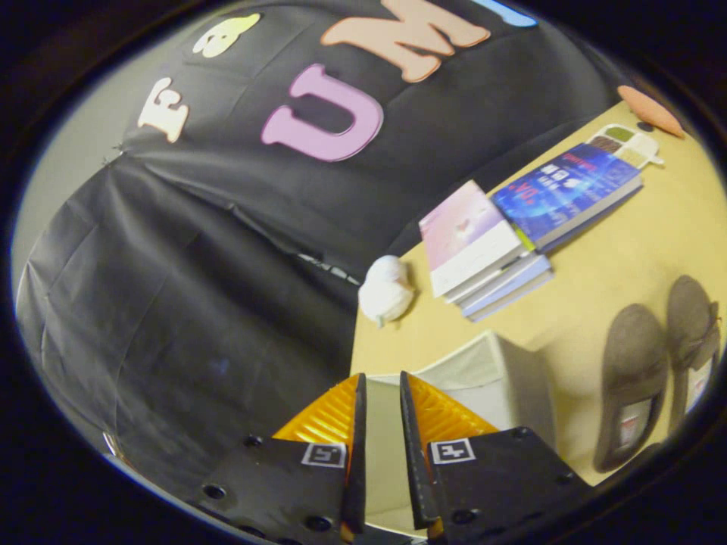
the storage box @ (489, 378) observed depth = 26 centimetres
point (270, 136) distance from lens = 60 centimetres
measured depth of point (238, 279) = 70 centimetres
measured depth of point (229, 278) = 68 centimetres
3D dist the storage box @ (489, 378) to point (528, 328) = 11 centimetres
Euclidean distance point (238, 279) to point (229, 278) = 3 centimetres
